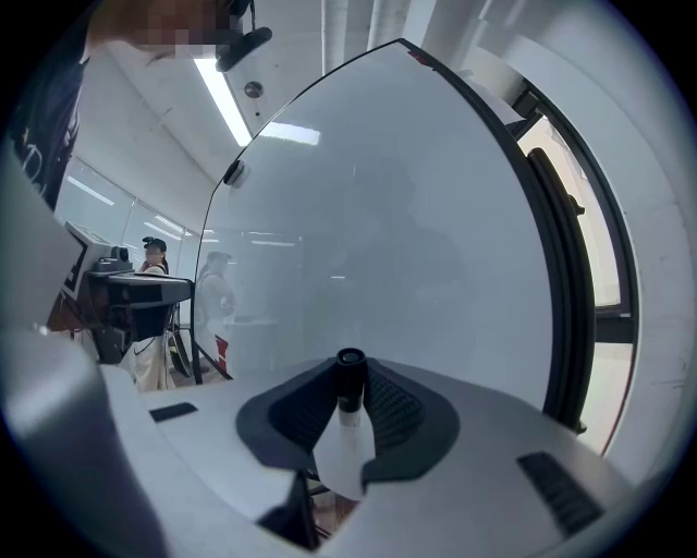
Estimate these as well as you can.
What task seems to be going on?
A gripper seems to be working at a whiteboard, perhaps to write on it or wipe it.
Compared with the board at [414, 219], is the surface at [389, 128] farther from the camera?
Yes.
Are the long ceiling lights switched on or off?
On
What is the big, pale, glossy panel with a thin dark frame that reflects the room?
A whiteboard
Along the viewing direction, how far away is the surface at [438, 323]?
The surface at [438, 323] is at a depth of 0.133 m.
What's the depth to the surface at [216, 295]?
The surface at [216, 295] has a depth from the camera of 0.456 m.
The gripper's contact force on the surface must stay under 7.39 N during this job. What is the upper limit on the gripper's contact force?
7.39 N
